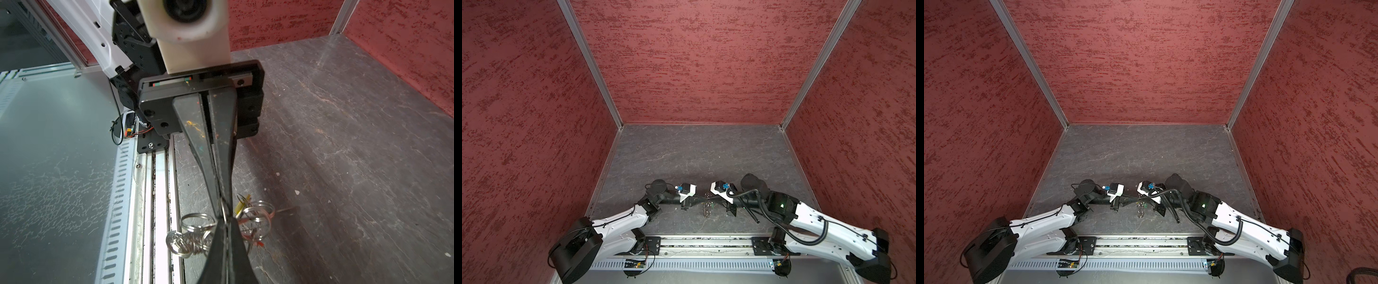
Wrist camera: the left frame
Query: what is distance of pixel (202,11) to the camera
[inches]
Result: 2.9 inches
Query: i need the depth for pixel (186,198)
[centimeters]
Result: 32.0 centimeters
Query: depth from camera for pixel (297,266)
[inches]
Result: 10.1 inches
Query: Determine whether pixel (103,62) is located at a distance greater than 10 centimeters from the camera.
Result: Yes
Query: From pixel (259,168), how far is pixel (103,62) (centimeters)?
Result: 35.1 centimeters
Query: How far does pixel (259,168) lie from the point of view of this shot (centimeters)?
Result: 34.9 centimeters
